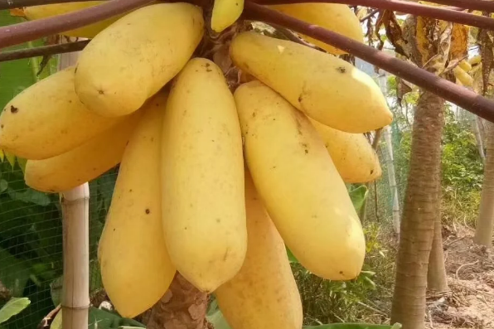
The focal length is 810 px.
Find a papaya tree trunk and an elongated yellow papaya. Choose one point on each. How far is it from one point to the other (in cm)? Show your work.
Papaya tree trunk: pixel (415, 254), depth ≈ 262.5 cm
Elongated yellow papaya: pixel (203, 178), depth ≈ 105.7 cm
Gap across the image ≈ 78.9 cm
Depth gap = 262.5 − 105.7 = 156.8 cm
Total distance = √(gap across the image² + depth gap²) = √(78.9² + 156.8²) = 175.5 cm
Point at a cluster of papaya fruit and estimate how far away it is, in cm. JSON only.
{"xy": [210, 124], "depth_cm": 109.6}
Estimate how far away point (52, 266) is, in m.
2.943
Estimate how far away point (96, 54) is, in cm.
106.6
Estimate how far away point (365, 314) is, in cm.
354.7
